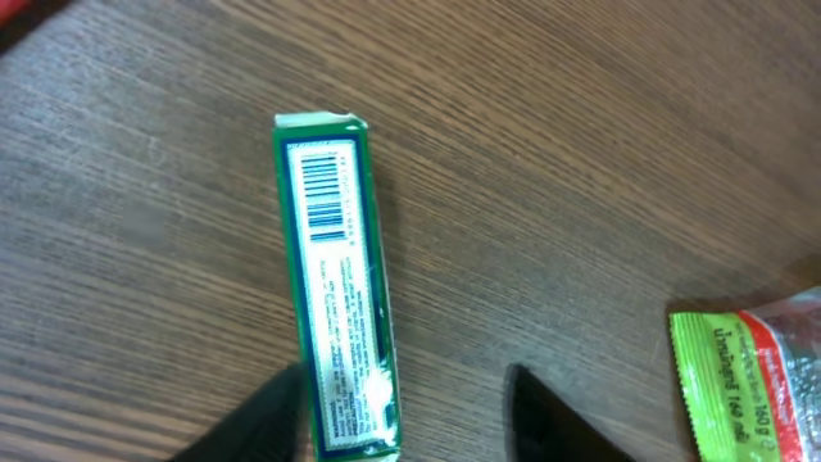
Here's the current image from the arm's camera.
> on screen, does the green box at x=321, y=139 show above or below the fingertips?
above
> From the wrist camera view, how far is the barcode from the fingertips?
5.7 centimeters
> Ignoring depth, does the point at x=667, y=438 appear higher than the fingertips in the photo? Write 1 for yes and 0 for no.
0
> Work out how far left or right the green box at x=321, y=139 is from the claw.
left by 2.2 centimeters
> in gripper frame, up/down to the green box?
up by 4.7 centimeters
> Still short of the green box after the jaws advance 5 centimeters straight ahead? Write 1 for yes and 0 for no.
0
